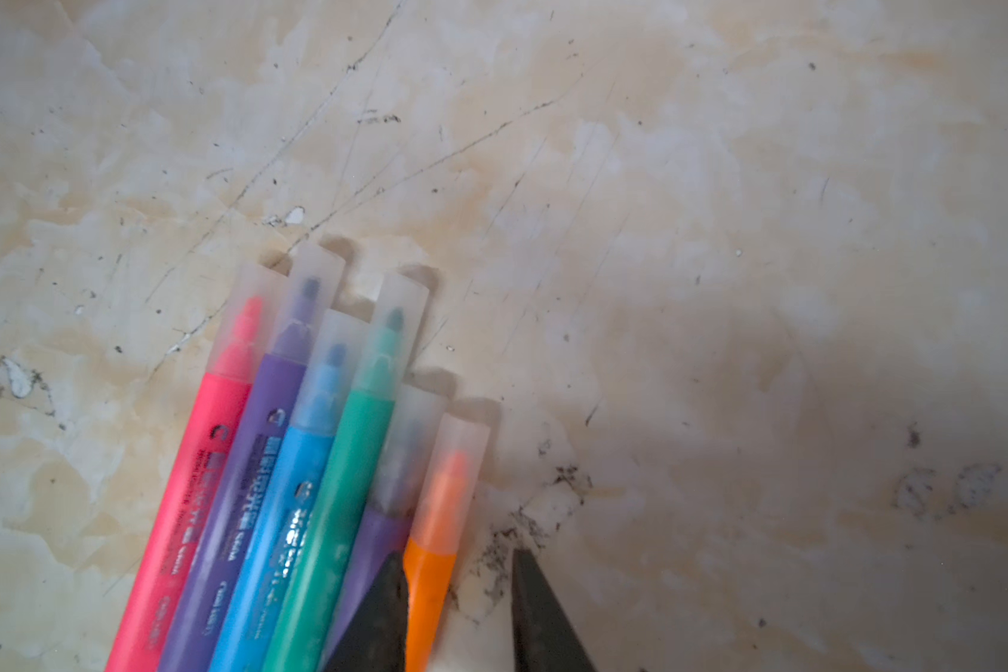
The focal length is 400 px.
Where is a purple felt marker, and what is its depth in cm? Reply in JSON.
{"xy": [317, 267], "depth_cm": 13.7}
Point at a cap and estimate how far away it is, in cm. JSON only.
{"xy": [421, 407], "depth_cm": 13.1}
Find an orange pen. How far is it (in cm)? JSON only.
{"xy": [461, 444], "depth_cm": 12.8}
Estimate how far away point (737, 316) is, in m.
0.127
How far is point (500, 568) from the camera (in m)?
0.125
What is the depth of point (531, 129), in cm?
14.1
